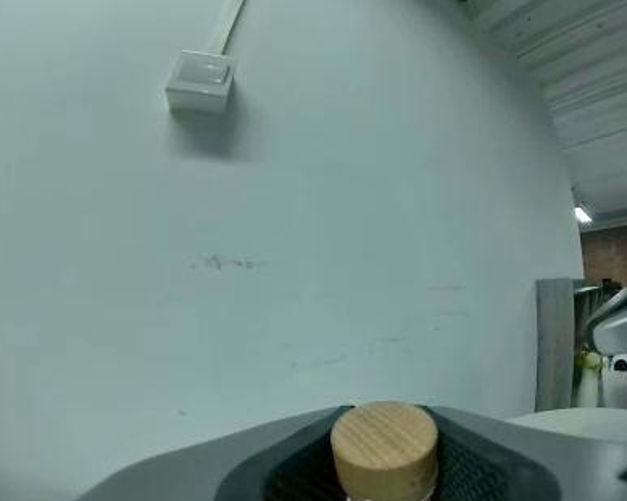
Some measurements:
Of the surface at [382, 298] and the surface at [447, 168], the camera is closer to the surface at [382, 298].
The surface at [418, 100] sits 52 centimeters from the camera.
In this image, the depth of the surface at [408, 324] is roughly 39 centimeters.
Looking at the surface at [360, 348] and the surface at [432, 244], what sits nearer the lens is the surface at [360, 348].
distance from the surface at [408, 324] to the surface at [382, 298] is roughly 7 centimeters
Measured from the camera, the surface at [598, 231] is 310 centimeters away.
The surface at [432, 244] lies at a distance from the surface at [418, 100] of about 36 centimeters.
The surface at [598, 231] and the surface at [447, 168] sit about 637 centimeters from each other.
